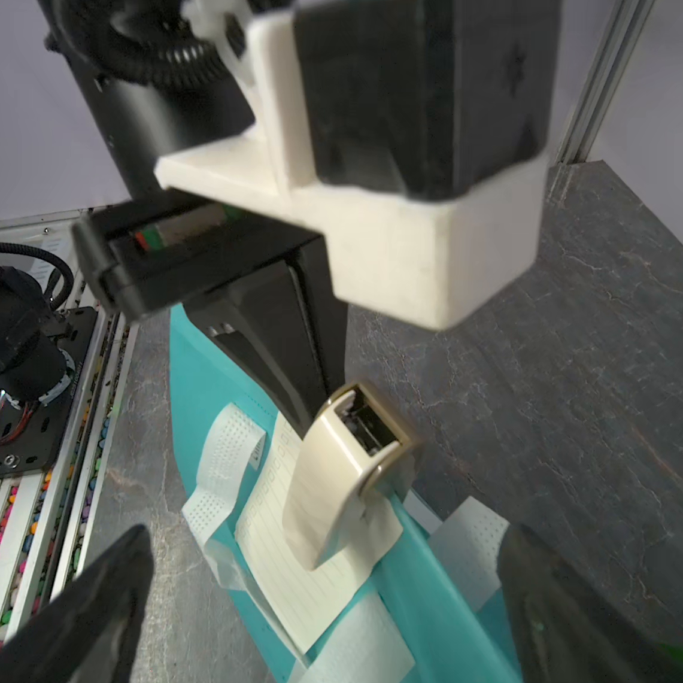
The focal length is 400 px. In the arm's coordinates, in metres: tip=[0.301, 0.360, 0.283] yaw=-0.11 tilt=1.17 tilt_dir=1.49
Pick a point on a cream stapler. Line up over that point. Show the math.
Cream stapler: pixel (343, 470)
Going straight down, the gripper lands at: (347, 646)
Offset right in the image ~ 0.004 m
Offset up in the image ~ 0.025 m
Image right, in the arm's axes = (cos(yaw), sin(yaw)) = (cos(-0.11), sin(-0.11)) = (0.994, -0.110)
Image up, in the arm's axes = (-sin(yaw), cos(yaw)) = (0.110, 0.994)
Move = offset right * image right + offset up * image up = 0.004 * (0.994, -0.110) + 0.025 * (0.110, 0.994) = (0.007, 0.024) m
Target = tip + move = (0.301, 0.360) + (0.007, 0.024) = (0.308, 0.384) m
Length of the move = sqrt(0.007**2 + 0.024**2) = 0.025 m
Lined up already (within 0.02 m)? 0.025 >= 0.02, so no
